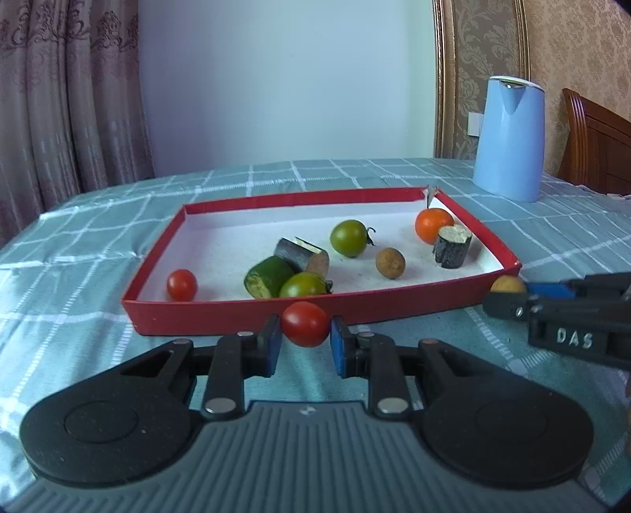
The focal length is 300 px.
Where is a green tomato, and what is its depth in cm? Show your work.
Position in the image: (348, 238)
Opposite edges: (333, 228), (366, 247)
Size in pixels = √((366 - 333)² + (247 - 228)²) = 38 px
Physical size ≈ 3.5 cm
Depth = focal length × physical size / size in pixels = 300 × 3.5 / 38 = 27.6 cm
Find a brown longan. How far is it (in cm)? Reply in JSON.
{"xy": [390, 263], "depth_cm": 23.7}
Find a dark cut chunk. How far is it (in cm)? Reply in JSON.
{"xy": [452, 246], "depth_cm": 24.4}
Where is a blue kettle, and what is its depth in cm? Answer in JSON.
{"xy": [508, 138], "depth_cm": 41.2}
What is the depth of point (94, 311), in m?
0.209
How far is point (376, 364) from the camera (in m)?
0.081
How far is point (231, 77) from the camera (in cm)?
99.4
